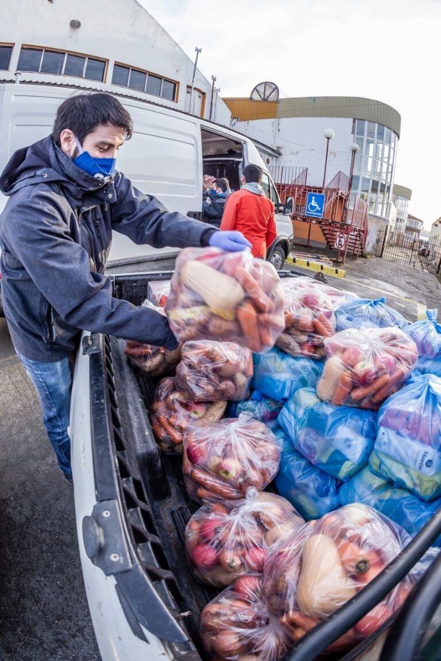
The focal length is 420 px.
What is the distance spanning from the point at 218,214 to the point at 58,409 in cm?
487

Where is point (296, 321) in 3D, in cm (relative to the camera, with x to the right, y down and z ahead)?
(39, -5, 215)

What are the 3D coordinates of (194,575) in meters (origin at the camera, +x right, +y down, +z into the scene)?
(-0.10, 0.95, 1.61)

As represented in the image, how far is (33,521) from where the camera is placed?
246 cm

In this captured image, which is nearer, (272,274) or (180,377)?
(272,274)

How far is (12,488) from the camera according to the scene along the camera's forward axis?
266 centimetres

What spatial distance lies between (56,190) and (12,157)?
12.7 inches

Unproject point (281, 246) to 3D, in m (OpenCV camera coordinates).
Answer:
(1.17, -1.63, 8.05)

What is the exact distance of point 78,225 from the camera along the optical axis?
6.02 ft

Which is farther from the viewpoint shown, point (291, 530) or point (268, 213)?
point (268, 213)

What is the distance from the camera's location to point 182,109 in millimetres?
17297

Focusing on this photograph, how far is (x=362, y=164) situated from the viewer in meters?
25.5

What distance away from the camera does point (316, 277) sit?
344cm

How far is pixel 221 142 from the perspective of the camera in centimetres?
834

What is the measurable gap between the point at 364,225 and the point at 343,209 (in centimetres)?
167

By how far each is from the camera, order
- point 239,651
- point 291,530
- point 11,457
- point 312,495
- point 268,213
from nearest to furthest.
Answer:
point 239,651 → point 291,530 → point 312,495 → point 11,457 → point 268,213

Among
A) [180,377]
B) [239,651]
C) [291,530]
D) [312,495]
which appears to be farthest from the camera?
[180,377]

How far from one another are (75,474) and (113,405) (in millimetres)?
306

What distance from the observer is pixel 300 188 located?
661 inches

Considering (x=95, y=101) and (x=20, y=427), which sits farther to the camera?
(x=20, y=427)

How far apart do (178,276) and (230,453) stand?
807 mm

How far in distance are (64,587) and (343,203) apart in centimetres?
1626

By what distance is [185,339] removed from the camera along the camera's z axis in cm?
144
